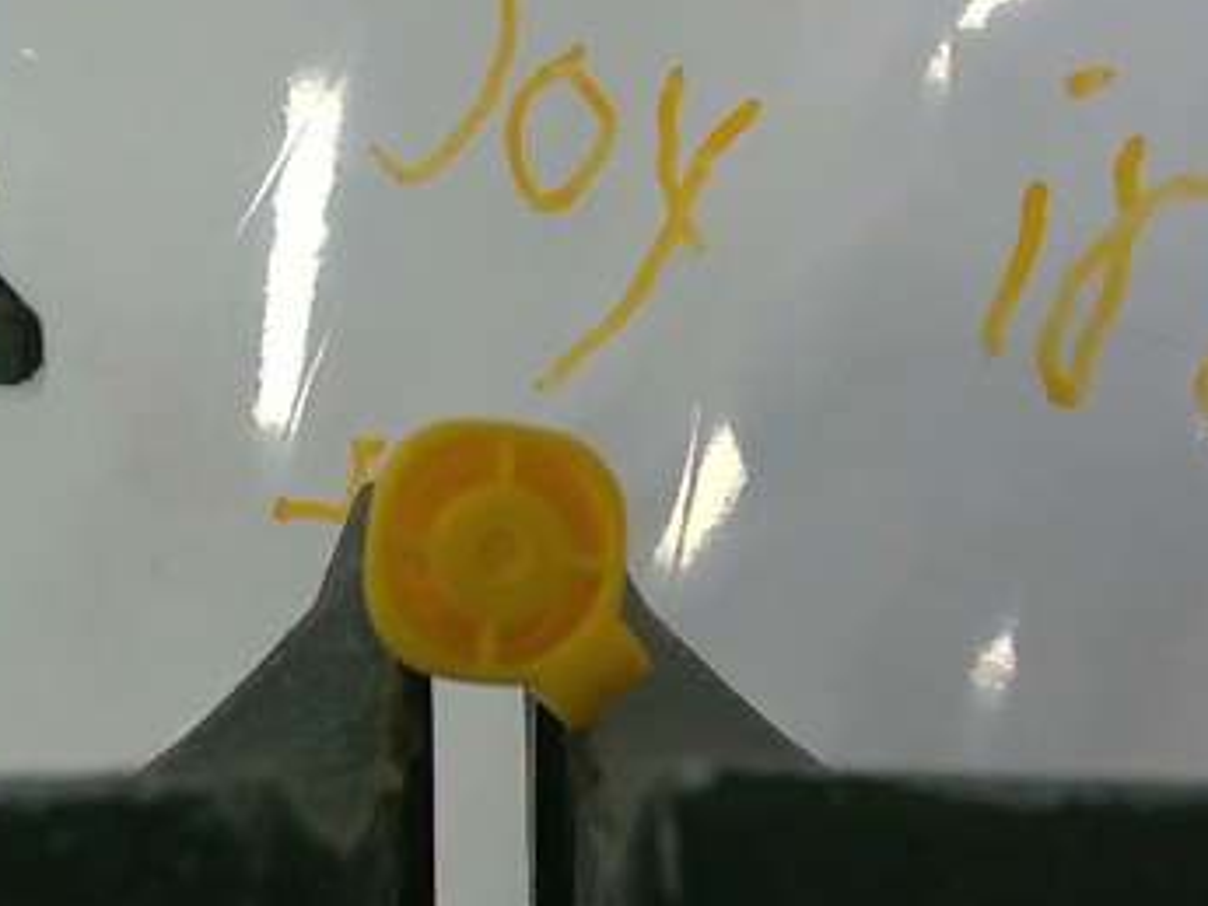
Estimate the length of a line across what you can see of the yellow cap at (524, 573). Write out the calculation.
Actual size ~ 1.5 cm
Opposite edges: (365, 573), (621, 573)
Apparent size = 621 - 365 = 256 px
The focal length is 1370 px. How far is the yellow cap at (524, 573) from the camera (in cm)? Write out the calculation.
Depth = focal length * actual size / apparent size = 1370 * 1.5 / 256 = 8.0 cm
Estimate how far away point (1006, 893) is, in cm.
3.2
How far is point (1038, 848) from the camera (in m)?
0.03
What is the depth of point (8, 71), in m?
0.24
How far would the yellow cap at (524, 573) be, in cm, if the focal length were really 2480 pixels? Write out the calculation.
Depth = focal length * actual size / apparent size = 2480 * 1.5 / 256 = 14.5 cm
